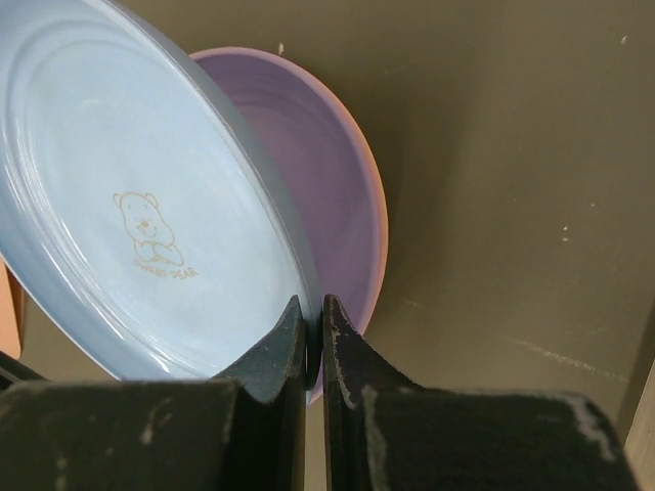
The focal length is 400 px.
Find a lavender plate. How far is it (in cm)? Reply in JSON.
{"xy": [322, 174], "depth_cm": 22.2}
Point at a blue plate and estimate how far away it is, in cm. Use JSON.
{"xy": [123, 205], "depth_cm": 17.8}
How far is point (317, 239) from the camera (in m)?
0.229
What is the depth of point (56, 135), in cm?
17.3
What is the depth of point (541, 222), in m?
0.190
